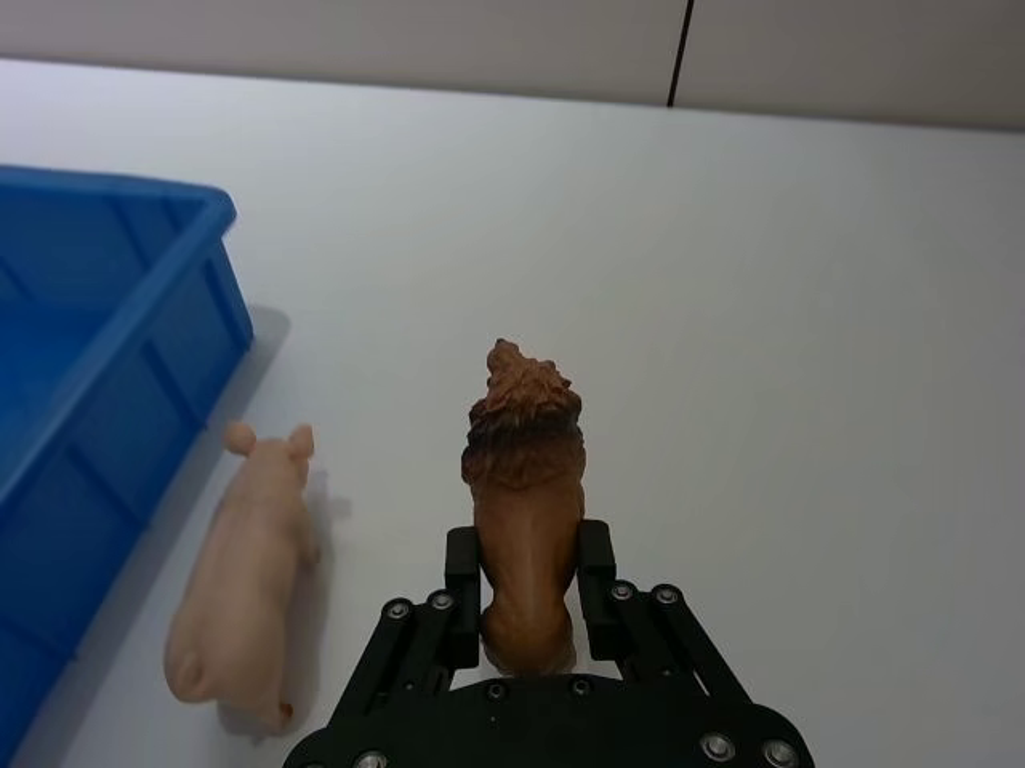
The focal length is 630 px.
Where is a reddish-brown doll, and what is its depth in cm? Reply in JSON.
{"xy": [522, 464], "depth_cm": 15.9}
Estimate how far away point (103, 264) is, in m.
0.284
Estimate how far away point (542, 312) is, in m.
0.317
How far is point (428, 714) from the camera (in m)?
0.107
